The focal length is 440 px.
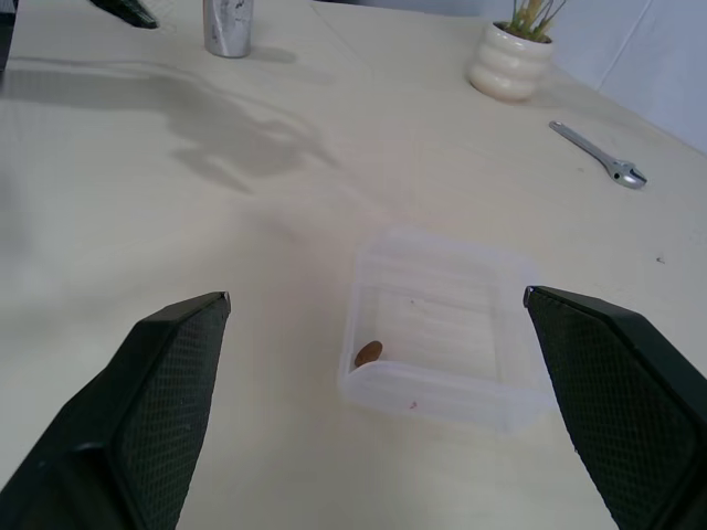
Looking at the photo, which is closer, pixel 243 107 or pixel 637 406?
pixel 637 406

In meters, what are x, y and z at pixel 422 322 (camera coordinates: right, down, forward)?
(0.045, 0.036, 0.258)

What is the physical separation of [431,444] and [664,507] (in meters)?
0.149

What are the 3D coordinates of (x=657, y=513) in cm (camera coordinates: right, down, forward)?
(4.5, 3.7, 6.2)

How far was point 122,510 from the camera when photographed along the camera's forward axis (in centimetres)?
5.8

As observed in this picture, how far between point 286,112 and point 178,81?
11.2 centimetres

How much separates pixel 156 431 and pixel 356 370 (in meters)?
0.165

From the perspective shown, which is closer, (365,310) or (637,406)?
(637,406)

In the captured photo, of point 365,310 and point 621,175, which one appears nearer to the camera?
point 365,310

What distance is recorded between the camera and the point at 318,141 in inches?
15.35

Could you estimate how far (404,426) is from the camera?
0.205 m

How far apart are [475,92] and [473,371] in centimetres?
44.3

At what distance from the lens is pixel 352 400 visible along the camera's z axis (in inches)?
8.24

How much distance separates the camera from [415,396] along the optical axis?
21.8 cm

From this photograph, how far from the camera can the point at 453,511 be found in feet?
0.588

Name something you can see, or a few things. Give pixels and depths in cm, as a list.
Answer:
- jar [228, 24]: 45.3 cm

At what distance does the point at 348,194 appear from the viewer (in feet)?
1.116

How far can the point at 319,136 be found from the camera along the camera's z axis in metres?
0.397
